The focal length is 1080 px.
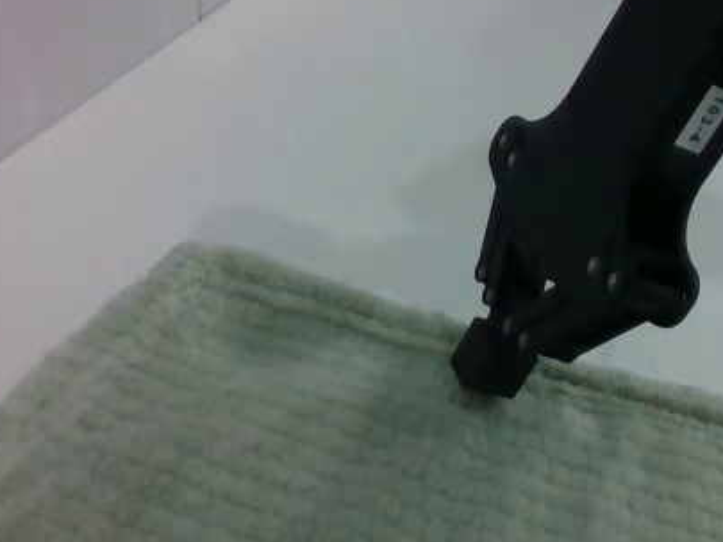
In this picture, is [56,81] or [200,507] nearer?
[200,507]

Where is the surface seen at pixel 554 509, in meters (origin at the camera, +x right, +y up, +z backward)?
(0.053, -0.066, -0.296)

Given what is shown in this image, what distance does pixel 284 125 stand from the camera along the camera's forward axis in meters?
0.475

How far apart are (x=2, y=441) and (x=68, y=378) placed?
29 millimetres

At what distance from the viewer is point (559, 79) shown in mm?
528

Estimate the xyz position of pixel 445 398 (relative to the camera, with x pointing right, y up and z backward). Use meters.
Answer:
(0.026, -0.039, -0.329)

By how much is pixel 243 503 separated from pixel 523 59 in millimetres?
323

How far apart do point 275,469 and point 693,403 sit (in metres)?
0.130

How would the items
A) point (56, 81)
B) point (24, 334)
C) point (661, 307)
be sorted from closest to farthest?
point (661, 307) < point (24, 334) < point (56, 81)

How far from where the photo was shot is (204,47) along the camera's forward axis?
20.86 inches

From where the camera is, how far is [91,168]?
17.19 inches

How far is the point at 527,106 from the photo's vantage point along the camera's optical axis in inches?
19.81

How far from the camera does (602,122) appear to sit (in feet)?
0.882

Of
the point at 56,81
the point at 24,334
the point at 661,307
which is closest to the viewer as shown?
the point at 661,307

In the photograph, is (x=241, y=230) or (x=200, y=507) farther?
(x=241, y=230)

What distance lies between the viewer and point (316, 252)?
0.398 meters

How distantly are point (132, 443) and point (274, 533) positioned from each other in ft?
0.167

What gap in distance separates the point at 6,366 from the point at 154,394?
50 millimetres

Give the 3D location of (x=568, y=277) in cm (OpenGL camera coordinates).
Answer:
(5.3, -0.2, -27.7)

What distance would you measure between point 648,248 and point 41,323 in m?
0.196

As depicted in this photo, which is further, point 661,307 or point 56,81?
point 56,81

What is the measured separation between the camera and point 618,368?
0.344 meters

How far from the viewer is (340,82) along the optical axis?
51.2 cm
